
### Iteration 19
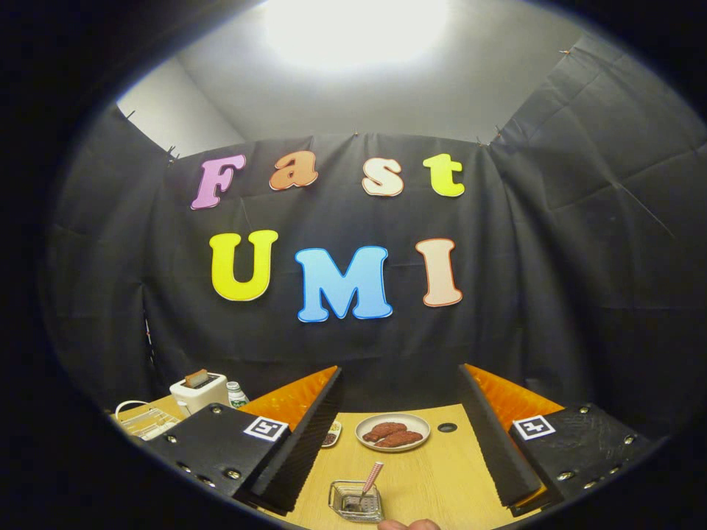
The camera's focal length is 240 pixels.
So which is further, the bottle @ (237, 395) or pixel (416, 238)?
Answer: Pixel (416, 238)

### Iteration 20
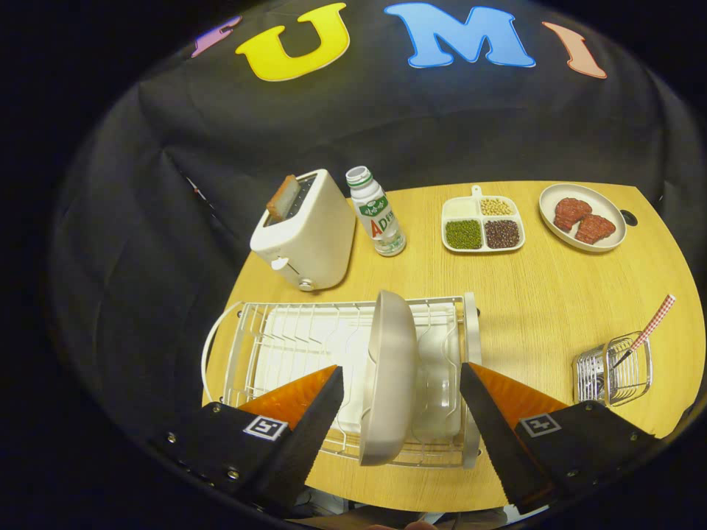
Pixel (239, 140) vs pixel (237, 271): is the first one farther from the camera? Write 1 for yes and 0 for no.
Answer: 0
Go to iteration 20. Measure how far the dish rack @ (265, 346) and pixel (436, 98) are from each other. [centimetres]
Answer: 74.8cm
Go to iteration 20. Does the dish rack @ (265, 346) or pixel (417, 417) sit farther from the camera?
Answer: The dish rack @ (265, 346)

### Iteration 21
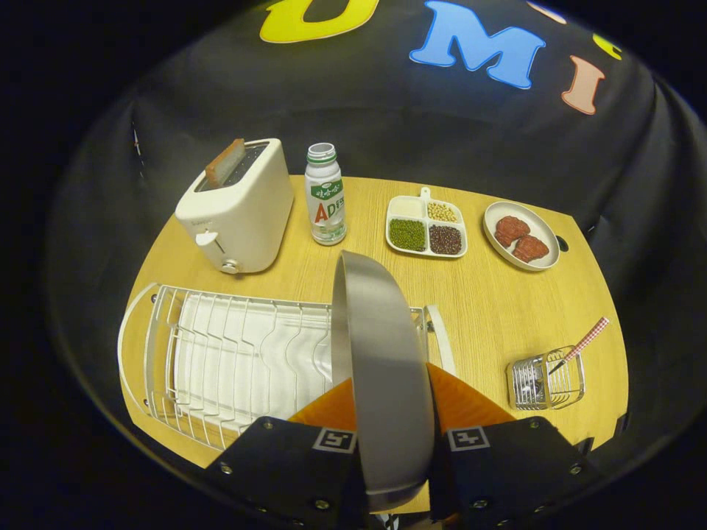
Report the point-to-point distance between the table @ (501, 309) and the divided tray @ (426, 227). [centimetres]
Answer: 22.1cm
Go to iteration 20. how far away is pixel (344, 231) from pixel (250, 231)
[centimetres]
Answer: 56.0cm
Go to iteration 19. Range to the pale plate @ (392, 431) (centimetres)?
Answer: 49.1cm

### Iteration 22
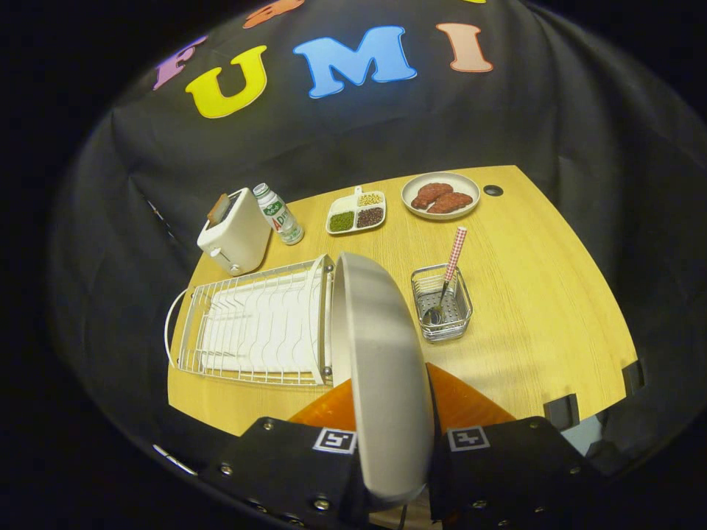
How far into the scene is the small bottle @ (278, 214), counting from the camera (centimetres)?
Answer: 55.1cm
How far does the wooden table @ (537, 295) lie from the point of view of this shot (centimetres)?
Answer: 33.3cm
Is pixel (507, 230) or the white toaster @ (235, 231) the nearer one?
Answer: Pixel (507, 230)
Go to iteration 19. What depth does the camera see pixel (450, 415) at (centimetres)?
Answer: 55.7cm
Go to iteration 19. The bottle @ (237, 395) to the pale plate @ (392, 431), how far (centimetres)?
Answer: 42.3cm
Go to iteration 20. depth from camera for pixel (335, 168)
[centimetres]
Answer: 65.0cm
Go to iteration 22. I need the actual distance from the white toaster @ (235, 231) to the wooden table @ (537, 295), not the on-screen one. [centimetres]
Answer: 65.8cm
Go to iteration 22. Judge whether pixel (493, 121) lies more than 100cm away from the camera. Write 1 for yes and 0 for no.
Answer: 0
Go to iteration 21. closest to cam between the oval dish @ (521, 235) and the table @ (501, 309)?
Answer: The table
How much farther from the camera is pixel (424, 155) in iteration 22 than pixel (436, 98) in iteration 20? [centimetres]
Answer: 32.8cm
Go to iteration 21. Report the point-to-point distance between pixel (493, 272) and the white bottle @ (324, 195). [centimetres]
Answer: 33.3cm
